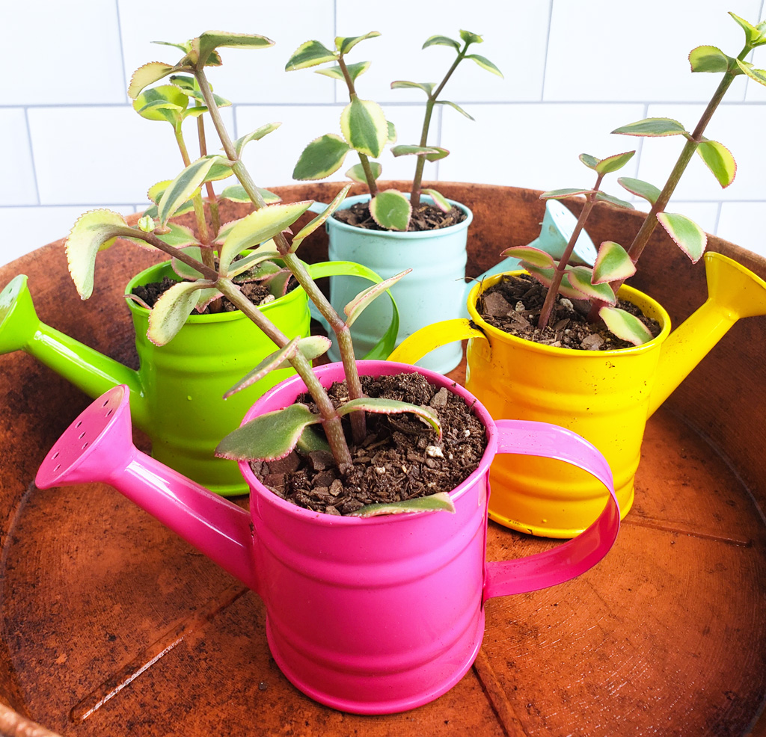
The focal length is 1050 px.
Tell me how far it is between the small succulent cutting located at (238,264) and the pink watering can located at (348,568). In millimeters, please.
83 millimeters.
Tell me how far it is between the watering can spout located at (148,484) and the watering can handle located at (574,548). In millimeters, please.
128 millimeters.
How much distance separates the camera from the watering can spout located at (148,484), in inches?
12.0 inches.
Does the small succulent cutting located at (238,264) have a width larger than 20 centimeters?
No.
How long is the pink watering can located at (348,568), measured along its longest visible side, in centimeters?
15.6 centimeters.
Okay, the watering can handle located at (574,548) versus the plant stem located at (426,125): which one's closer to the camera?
The watering can handle.
